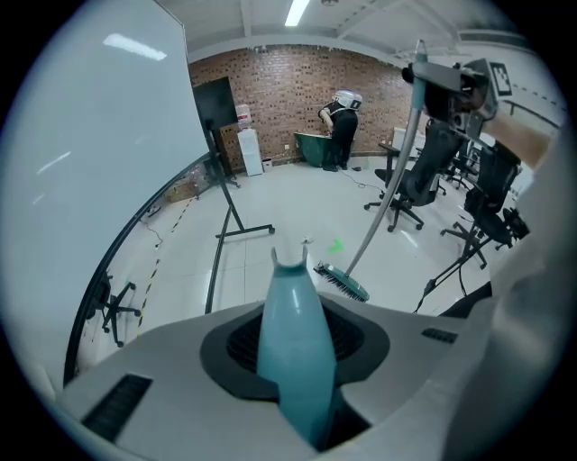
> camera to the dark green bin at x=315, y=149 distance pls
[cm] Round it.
About 223 cm.
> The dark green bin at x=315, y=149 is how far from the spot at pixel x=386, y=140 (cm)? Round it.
About 232 cm.
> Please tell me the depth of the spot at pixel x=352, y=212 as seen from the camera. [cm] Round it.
About 142 cm.
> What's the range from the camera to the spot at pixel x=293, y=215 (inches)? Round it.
About 58 in.
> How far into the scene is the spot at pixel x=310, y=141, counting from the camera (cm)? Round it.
About 214 cm.
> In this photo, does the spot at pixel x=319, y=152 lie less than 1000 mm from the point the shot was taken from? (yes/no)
No.
